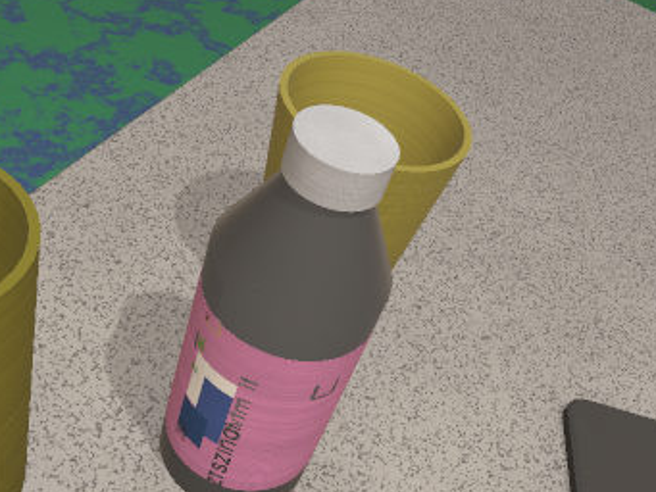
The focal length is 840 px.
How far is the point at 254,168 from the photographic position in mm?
456

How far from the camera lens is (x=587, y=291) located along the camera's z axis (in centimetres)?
46.0

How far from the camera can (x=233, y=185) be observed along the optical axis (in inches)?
17.30

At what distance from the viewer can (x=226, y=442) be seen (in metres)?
0.27

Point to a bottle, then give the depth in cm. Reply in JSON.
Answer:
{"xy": [281, 314], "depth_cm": 23.3}

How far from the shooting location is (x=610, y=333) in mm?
439

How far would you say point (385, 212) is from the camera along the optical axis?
11.96 inches
